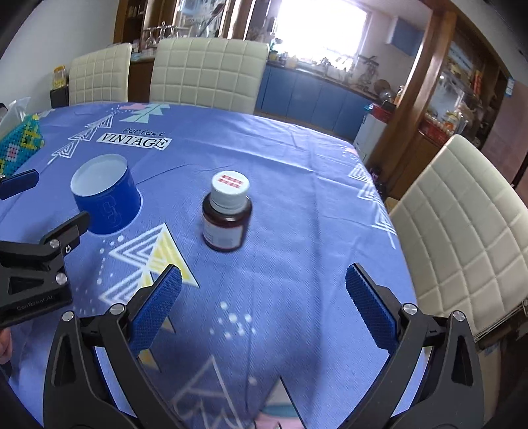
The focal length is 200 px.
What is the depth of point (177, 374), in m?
0.104
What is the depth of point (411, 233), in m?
0.397
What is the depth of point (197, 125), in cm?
36.8
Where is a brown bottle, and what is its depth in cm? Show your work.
Pixel: (226, 207)
Edges: (202, 211), (251, 211)
Apparent size = 251 − 202 = 49 px
True size ≈ 4.1 cm
Depth = focal length × true size ÷ apparent size = 200 × 4.1 ÷ 49 = 16.7 cm
